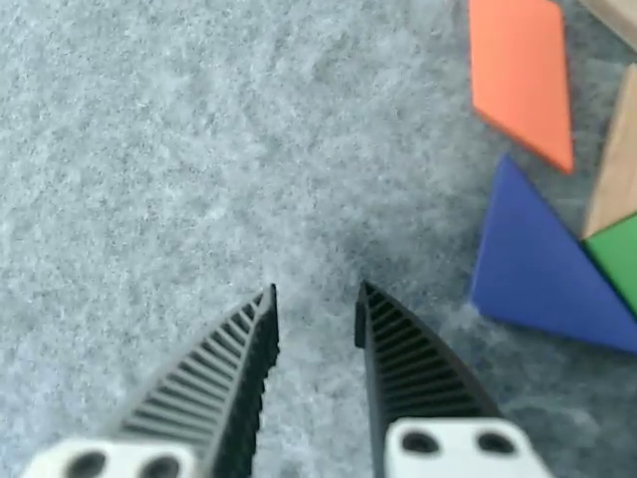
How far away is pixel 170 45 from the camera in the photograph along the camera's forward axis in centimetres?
18.8

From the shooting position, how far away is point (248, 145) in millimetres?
168

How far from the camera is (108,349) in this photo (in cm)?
18.2

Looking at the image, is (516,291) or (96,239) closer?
(516,291)

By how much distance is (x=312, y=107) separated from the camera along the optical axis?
16.0 cm

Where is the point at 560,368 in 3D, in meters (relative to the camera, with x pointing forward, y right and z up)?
(0.123, 0.066, -0.034)

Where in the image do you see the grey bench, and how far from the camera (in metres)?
(150, 150), 0.184 metres

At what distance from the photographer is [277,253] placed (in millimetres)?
158

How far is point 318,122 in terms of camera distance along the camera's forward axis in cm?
15.9

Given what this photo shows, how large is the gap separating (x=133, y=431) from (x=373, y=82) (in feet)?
0.411

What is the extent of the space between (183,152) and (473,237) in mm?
114

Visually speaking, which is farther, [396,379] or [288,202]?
[288,202]

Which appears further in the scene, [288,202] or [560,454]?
[288,202]

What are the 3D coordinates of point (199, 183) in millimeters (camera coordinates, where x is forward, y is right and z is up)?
(174, -46, 23)

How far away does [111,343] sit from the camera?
18.1 cm

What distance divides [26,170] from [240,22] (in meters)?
0.123

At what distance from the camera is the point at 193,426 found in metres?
0.082

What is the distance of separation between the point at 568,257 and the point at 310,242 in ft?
0.254
